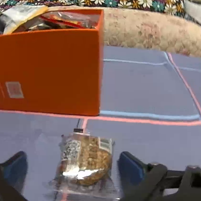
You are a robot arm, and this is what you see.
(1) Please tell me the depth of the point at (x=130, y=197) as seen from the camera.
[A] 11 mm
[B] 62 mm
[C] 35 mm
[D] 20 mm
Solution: B
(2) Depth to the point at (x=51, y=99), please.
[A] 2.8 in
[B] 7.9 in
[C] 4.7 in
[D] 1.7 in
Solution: B
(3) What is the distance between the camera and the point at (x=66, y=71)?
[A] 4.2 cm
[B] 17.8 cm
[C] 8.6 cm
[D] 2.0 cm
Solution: B
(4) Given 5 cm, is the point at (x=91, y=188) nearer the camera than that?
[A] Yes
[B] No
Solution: B
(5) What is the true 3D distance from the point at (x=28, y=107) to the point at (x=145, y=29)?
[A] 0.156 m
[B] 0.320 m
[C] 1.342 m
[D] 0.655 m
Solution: D
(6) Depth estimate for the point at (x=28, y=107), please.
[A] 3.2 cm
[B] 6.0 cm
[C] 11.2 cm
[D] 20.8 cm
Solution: D
